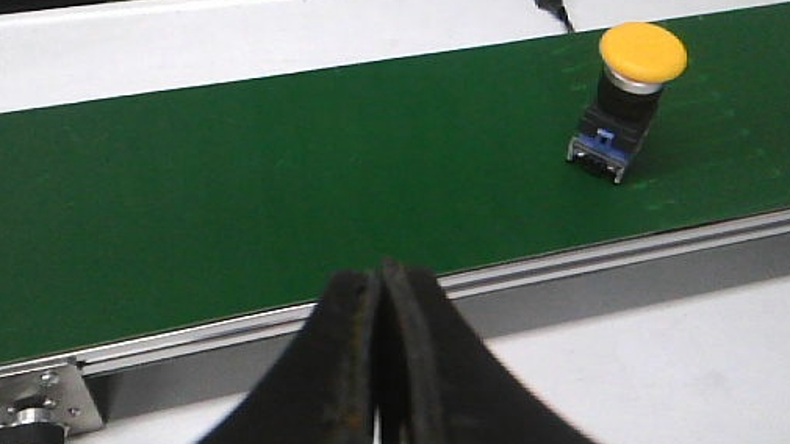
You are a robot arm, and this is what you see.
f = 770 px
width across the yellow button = 3.5 centimeters
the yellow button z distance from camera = 33.9 centimeters
